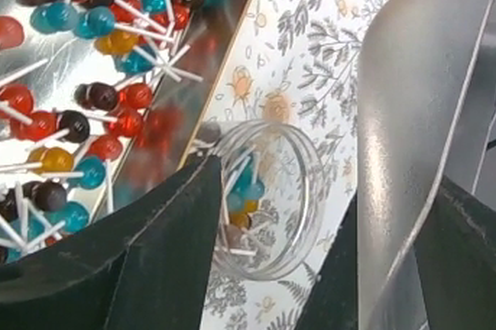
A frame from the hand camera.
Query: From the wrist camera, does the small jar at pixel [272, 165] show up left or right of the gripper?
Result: left
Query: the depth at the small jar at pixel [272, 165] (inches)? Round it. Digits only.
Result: 15
